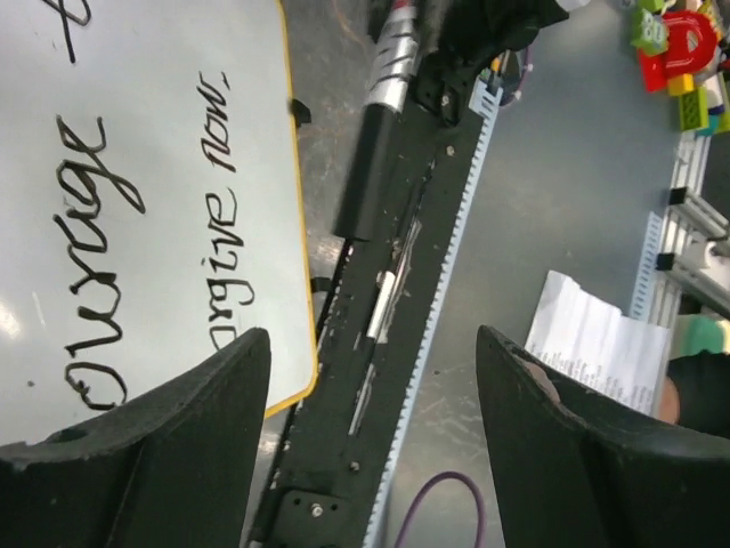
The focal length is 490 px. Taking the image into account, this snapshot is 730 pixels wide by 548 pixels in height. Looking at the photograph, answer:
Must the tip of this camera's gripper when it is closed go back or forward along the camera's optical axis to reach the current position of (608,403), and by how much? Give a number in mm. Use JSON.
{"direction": "back", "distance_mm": 60}

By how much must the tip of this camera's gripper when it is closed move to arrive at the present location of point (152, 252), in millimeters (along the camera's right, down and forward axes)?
(-116, -30, 118)

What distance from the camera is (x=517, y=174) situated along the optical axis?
0.608 metres

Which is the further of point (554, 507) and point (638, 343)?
point (638, 343)

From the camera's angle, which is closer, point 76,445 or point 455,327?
point 76,445

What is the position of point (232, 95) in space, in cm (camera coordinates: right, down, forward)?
(-9.4, -12.7, 35.2)

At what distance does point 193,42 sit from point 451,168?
12.47 inches

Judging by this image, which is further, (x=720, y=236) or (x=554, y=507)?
(x=720, y=236)

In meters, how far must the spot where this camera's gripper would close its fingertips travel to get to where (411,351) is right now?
0.384

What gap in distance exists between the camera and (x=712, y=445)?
64mm

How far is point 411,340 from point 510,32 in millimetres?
321

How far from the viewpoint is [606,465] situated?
62 mm

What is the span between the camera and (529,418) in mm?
94

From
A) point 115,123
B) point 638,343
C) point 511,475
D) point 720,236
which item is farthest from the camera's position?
point 720,236

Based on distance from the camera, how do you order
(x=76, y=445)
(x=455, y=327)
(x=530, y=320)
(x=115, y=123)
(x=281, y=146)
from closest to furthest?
(x=76, y=445), (x=115, y=123), (x=281, y=146), (x=455, y=327), (x=530, y=320)

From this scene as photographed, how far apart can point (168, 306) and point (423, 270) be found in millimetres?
313

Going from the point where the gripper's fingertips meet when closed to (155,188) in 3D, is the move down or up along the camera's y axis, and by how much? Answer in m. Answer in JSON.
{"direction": "up", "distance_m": 0.066}

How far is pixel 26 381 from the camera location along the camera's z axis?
198 mm

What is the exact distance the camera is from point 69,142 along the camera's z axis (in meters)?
0.226

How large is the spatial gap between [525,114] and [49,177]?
548 millimetres

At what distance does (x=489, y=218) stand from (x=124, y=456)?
556mm

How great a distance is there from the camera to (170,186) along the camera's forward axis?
0.284 m

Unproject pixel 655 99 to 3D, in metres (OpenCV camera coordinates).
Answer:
(0.459, -0.275, 0.763)

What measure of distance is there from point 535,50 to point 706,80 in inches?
14.64

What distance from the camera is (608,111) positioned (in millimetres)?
702

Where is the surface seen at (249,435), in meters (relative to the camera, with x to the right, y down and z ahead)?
(-0.029, 0.040, 0.123)

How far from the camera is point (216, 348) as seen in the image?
309 millimetres
